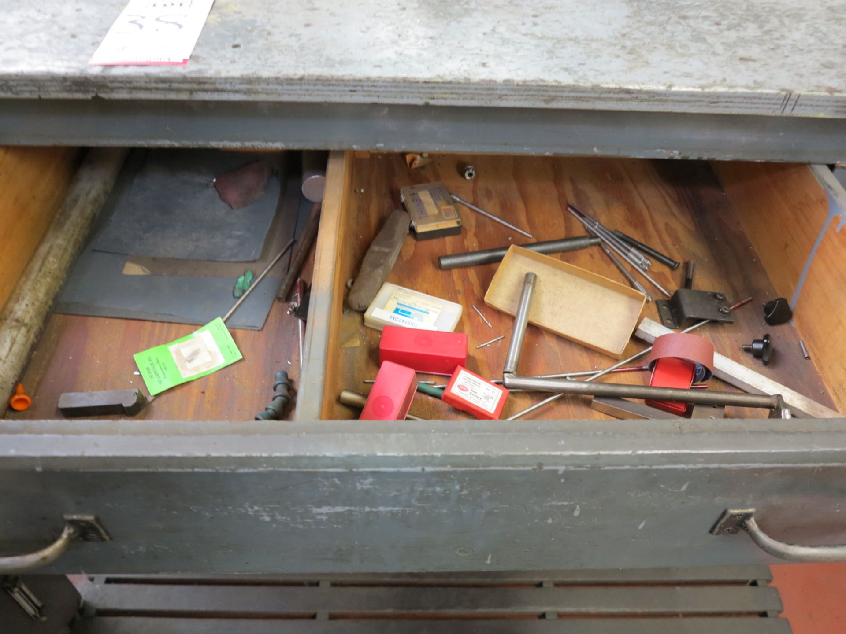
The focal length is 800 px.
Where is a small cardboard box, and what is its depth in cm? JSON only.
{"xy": [568, 301], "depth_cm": 83.2}
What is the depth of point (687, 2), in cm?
80.0
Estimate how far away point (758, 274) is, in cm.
87.3
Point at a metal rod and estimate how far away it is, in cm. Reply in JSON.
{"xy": [642, 392], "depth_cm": 73.0}
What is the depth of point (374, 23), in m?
0.75
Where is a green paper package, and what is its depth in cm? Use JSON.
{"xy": [188, 358], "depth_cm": 79.0}
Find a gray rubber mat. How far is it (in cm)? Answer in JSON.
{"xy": [188, 207], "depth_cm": 89.3}
